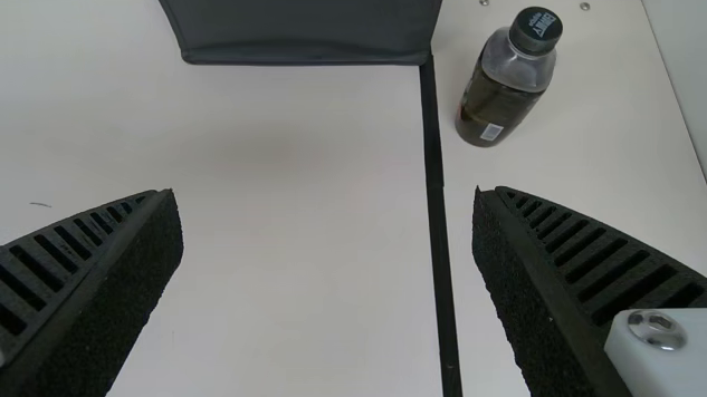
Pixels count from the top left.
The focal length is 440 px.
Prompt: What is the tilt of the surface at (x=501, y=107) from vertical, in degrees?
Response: 3

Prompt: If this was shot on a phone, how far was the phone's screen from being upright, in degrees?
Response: 68

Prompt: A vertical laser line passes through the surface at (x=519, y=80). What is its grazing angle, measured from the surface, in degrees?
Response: 27

